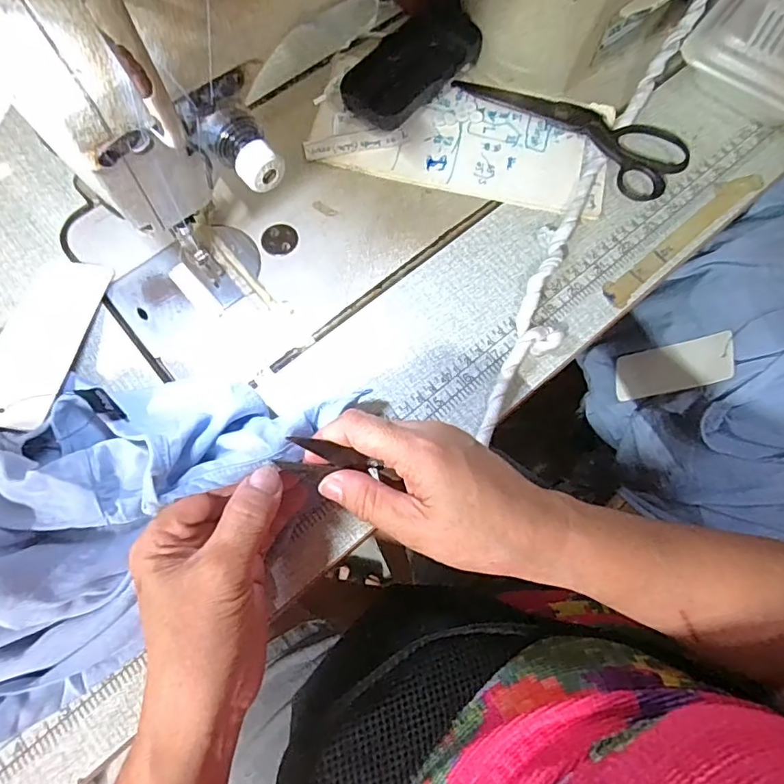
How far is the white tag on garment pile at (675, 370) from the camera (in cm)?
52.5
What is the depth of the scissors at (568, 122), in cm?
39.1
